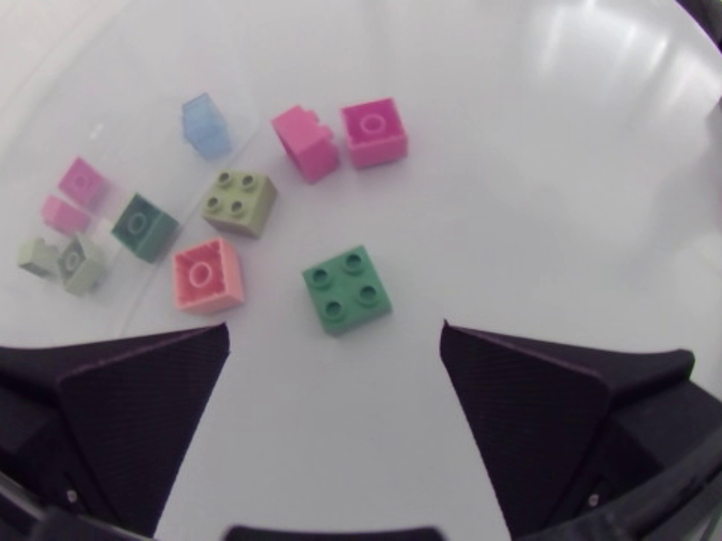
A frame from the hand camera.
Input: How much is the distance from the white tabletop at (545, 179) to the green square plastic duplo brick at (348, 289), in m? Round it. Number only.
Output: 0.13
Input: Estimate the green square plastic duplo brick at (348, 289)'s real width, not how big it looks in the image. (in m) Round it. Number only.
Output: 0.03
